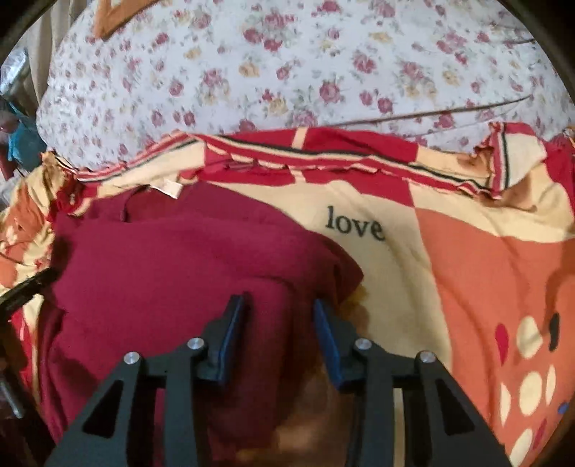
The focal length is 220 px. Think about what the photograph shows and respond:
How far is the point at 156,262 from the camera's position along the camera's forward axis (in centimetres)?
14.7

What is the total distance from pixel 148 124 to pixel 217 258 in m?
0.296

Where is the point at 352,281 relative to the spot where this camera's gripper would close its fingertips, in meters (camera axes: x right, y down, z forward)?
(0.046, -0.013, 0.004)

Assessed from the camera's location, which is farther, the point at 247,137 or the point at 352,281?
the point at 247,137

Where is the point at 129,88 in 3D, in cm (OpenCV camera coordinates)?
(-25.7, -27.2, 24.2)

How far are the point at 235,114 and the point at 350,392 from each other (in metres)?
0.295

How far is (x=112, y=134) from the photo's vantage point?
0.294 metres

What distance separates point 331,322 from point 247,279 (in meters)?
0.055

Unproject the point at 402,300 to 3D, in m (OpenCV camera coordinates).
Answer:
(0.085, 0.037, 0.130)

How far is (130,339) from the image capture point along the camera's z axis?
0.108 m

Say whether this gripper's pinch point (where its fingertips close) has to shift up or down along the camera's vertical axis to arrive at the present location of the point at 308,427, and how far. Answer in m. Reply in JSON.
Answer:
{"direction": "down", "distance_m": 0.068}

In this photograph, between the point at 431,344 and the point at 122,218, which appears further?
the point at 122,218

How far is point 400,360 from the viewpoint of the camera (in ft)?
0.223

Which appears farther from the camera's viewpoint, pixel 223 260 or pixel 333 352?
pixel 223 260

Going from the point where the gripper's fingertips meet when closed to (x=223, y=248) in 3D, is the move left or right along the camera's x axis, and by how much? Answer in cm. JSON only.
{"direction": "left", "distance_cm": 3.7}

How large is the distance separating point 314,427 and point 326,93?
0.996 ft

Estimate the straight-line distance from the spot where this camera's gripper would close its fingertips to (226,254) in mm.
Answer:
47

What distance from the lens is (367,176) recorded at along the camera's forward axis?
0.209m

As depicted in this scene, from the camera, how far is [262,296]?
0.113 metres

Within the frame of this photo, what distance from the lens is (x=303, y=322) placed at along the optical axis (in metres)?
0.114

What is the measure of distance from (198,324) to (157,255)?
0.071m

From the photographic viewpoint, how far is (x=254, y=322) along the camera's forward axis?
0.340 feet

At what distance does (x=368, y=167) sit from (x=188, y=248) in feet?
0.625

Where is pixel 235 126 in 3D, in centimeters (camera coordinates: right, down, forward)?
(-5.5, -15.4, 25.2)

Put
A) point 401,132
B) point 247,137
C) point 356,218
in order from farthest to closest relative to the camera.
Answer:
1. point 247,137
2. point 401,132
3. point 356,218

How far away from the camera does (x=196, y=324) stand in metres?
0.115

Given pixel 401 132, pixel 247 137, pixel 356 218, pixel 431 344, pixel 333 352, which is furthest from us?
pixel 247 137
